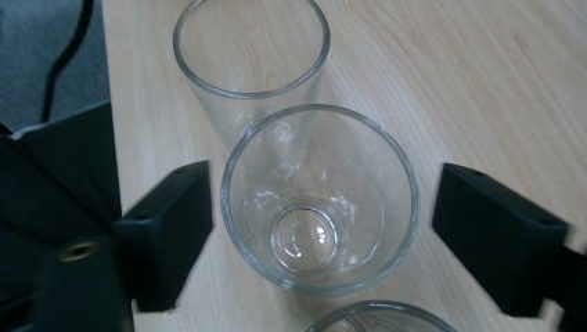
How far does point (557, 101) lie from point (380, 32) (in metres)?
0.15

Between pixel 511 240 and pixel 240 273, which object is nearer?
pixel 511 240

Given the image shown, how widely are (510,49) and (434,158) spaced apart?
139mm

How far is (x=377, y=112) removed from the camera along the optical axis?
23.6 centimetres

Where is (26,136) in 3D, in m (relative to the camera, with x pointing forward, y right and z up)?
(0.261, -0.232, 0.026)

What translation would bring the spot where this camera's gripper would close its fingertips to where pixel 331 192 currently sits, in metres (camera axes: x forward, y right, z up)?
(0.095, 0.018, -0.012)

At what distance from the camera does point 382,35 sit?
0.27 meters

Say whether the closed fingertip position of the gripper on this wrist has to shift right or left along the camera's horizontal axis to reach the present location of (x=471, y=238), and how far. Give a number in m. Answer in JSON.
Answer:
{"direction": "right", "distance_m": 0.040}

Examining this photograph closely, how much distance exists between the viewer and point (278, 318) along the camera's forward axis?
0.18 m

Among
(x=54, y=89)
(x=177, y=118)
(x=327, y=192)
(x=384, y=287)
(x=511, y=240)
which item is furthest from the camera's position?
(x=54, y=89)

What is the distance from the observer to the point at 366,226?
0.19 metres

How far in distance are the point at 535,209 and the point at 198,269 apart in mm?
175

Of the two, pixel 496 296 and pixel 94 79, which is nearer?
pixel 496 296

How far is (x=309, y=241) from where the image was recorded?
197 millimetres

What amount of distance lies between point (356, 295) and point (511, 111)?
0.19 meters

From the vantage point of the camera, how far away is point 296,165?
206 millimetres

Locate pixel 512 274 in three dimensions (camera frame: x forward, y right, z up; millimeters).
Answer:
(68, 50, -25)

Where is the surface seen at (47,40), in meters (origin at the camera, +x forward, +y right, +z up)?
(1.102, -0.904, 0.461)

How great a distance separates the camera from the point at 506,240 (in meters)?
0.07

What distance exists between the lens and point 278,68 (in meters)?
0.25

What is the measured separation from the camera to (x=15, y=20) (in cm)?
113.7

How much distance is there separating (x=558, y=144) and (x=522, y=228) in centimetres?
22.6

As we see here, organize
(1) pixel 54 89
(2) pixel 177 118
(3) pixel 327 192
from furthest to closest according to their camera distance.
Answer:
(1) pixel 54 89 → (2) pixel 177 118 → (3) pixel 327 192

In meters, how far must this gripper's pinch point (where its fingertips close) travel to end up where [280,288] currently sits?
0.10

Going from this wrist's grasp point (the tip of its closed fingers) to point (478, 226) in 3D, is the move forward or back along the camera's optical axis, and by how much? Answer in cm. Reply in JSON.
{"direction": "back", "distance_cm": 3.3}

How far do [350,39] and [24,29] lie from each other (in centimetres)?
141.4

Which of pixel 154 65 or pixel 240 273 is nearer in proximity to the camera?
pixel 240 273
